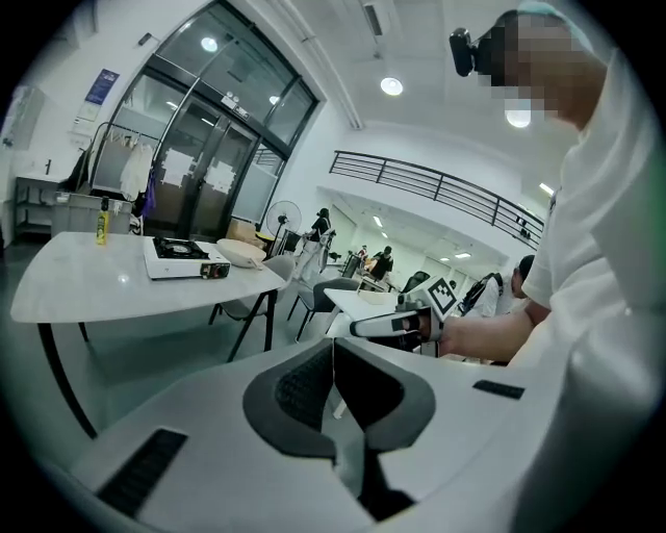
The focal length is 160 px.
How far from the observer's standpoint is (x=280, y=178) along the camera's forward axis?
3483mm

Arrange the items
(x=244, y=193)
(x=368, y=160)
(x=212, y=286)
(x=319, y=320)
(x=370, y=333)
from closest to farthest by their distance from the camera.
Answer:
(x=370, y=333) < (x=212, y=286) < (x=319, y=320) < (x=244, y=193) < (x=368, y=160)

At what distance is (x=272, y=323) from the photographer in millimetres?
997

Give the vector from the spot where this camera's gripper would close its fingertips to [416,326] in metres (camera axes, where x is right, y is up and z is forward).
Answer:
(0.138, -0.053, 0.130)

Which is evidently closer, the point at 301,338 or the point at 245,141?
the point at 301,338

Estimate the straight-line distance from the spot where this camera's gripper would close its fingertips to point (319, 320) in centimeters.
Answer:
208.6

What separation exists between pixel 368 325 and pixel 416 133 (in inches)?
205.16

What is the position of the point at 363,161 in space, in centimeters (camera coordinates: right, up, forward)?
(89.1, 282.4, 383.5)

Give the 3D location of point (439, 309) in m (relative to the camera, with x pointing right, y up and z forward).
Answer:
(0.181, -0.076, 0.227)

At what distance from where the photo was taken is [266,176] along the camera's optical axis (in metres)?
3.280

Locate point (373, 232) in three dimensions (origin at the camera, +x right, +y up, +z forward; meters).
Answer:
(1.852, 1.410, 6.771)

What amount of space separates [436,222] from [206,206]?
4.804 meters

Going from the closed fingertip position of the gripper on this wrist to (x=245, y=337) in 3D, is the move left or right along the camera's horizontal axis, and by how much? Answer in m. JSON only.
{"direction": "left", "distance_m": 0.777}

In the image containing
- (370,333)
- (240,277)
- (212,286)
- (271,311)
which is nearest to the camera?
(370,333)

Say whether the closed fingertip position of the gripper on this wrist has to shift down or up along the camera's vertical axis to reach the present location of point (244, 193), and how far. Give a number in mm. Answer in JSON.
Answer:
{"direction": "up", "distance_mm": 1607}

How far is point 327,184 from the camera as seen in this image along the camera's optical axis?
4.295 metres

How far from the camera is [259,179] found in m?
3.160

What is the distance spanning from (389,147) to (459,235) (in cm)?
293.4

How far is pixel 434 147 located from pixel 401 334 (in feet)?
16.120

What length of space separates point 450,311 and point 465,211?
13.374 feet

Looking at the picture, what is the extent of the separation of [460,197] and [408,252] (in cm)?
340.2

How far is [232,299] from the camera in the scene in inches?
21.18

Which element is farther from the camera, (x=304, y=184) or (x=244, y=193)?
(x=304, y=184)

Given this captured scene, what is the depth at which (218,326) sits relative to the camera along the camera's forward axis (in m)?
1.164

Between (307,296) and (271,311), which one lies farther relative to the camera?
(307,296)

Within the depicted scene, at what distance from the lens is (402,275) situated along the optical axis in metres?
6.177

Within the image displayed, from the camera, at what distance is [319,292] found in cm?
128.2
